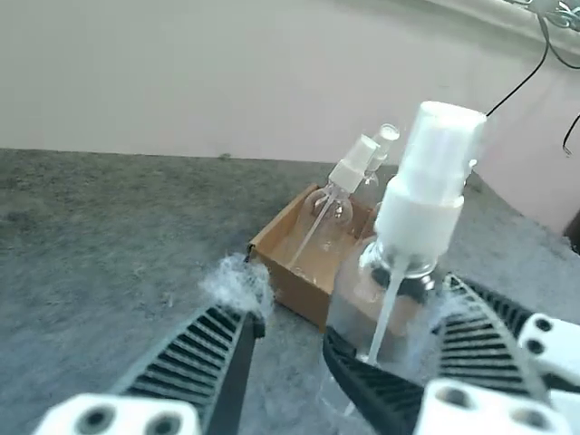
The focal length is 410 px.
A string stretched from the box at (285, 273) to pixel (69, 213) would measure twenty centimetres.
When pixel (174, 380) and pixel (536, 411) are compared by camera distance, the farther is pixel (174, 380).
The depth of pixel (16, 238) is thirty-three centimetres.
Measured from the camera, the farther of the box at (285, 273) and the bottle at (381, 300) is the box.
